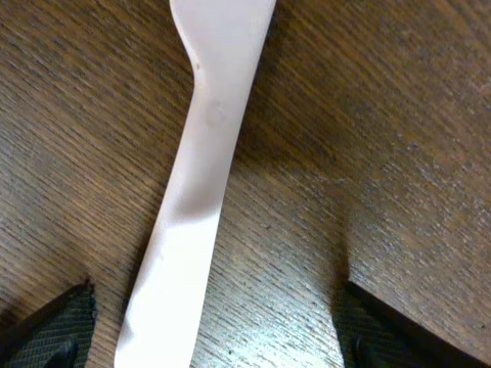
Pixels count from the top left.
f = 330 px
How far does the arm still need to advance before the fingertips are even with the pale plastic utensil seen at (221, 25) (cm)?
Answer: 1.0 centimeters
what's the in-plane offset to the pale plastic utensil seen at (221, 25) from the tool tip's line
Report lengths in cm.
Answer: 0.2 centimeters right, then 7.2 centimeters up
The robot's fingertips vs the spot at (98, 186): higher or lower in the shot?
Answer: lower
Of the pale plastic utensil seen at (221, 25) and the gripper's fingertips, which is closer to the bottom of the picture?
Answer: the gripper's fingertips
